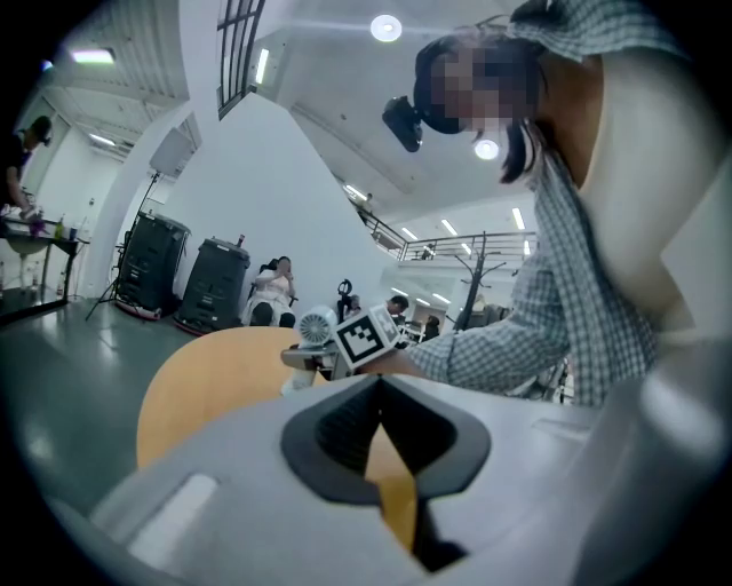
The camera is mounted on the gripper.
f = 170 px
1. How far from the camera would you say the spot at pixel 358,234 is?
It's 3028 millimetres away.
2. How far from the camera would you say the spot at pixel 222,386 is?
It's 225 millimetres away.
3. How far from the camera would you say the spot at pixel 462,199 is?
It's 4231 millimetres away.
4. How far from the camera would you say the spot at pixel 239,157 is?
It's 1698 millimetres away.
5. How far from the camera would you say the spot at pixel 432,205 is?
It's 5031 millimetres away.
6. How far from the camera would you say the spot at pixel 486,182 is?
It's 3638 millimetres away.
